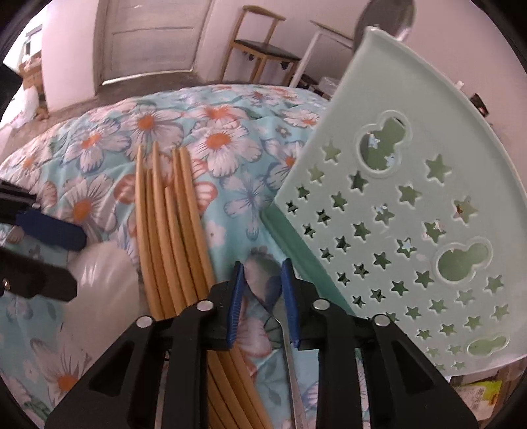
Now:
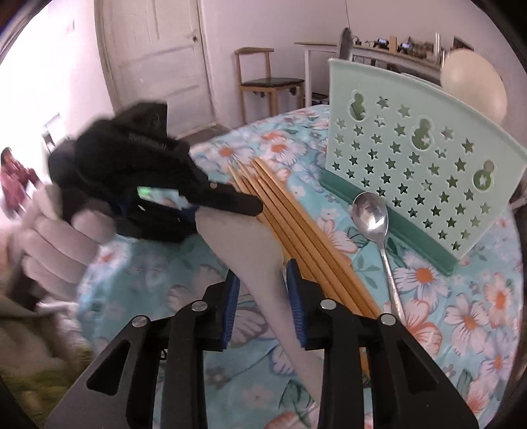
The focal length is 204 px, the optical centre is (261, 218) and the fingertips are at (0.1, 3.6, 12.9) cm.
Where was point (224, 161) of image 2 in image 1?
[137, 137]
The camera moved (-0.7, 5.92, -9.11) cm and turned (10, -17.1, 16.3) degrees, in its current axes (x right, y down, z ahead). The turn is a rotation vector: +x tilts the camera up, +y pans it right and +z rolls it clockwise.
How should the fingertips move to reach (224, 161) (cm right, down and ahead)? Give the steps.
Match in image 1: (137, 137)
Lens distortion: significant, but it mostly cancels in the depth
Without the rotation = (137, 137) rotated by (-10, 17.1, -16.3) degrees = (202, 207)
Parallax in y = 207 - 161 = 46 px
Pixels from centre = 207 - 218 = -11 px
Depth = (focal length · move down - pixels from centre · move ahead) / parallax = (204 · 5.92 - (-11) · (-9.11)) / 46 = (1207.68 - 100.21) / 46 = 1107.47 / 46 = 24.1 cm
Right of the camera ≈ -4.6 cm
Down from the camera ≈ -7.0 cm
From the fingertips = (right, down, depth) - fingertips = (-4.6, -7.0, 24.1) - (0.1, 3.6, 12.9) = (-4.7, -10.6, 11.2) cm
Between the fingers? no
